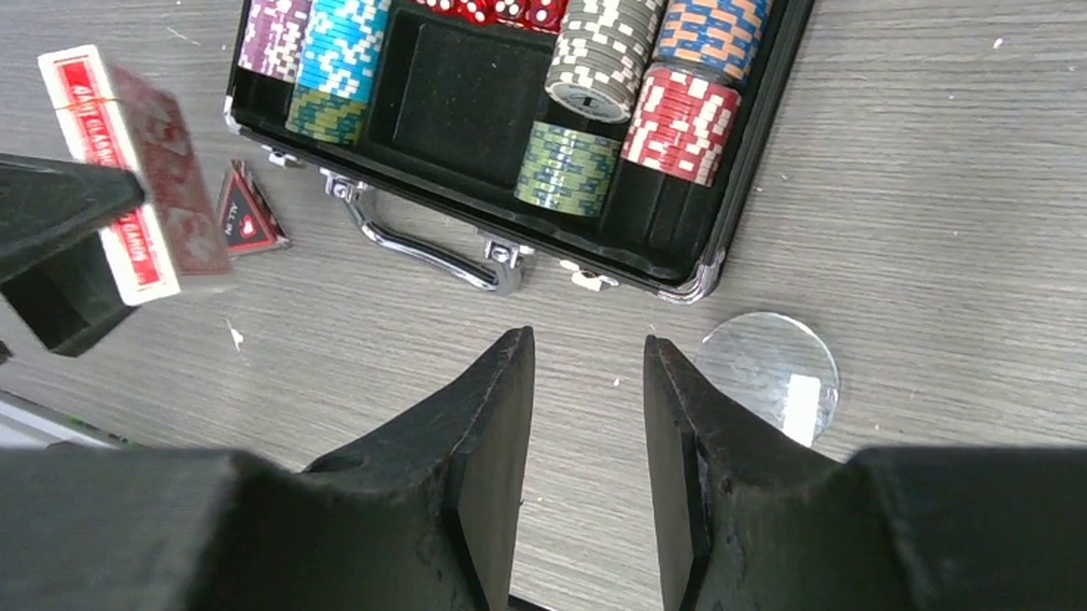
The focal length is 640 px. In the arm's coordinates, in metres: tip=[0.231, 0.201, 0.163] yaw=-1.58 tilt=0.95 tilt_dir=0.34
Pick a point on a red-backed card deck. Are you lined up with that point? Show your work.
Red-backed card deck: pixel (122, 124)
Going straight down, the gripper lands at: (733, 312)
Offset right in the image ≈ -0.176 m
Offset up in the image ≈ 0.068 m
Image right, in the arm's axes = (cos(yaw), sin(yaw)) = (cos(-1.58), sin(-1.58)) = (-0.009, -1.000)
Image up, in the arm's axes = (-sin(yaw), cos(yaw)) = (1.000, -0.009)
Move = offset right · image right + offset up · image up = -0.176 · (-0.009, -1.000) + 0.068 · (1.000, -0.009) = (0.070, 0.175) m
Goal = tip + move = (0.231, 0.201) + (0.070, 0.175) = (0.301, 0.376) m
Length of the move = √(0.070² + 0.175²) = 0.188 m
Lined up (within 0.02 m)? 0.188 ≥ 0.02, so no
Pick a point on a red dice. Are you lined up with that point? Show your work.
Red dice: pixel (548, 2)
Going straight down, the gripper lands at: (733, 312)
Offset right in the image ≈ -0.075 m
Offset up in the image ≈ 0.139 m
Image right, in the arm's axes = (cos(yaw), sin(yaw)) = (cos(-1.58), sin(-1.58)) = (-0.009, -1.000)
Image up, in the arm's axes = (-sin(yaw), cos(yaw)) = (1.000, -0.009)
Move = offset right · image right + offset up · image up = -0.075 · (-0.009, -1.000) + 0.139 · (1.000, -0.009) = (0.140, 0.074) m
Goal = tip + move = (0.231, 0.201) + (0.140, 0.074) = (0.371, 0.275) m
Length of the move = √(0.140² + 0.074²) = 0.158 m
Lined up (within 0.02 m)? 0.158 ≥ 0.02, so no
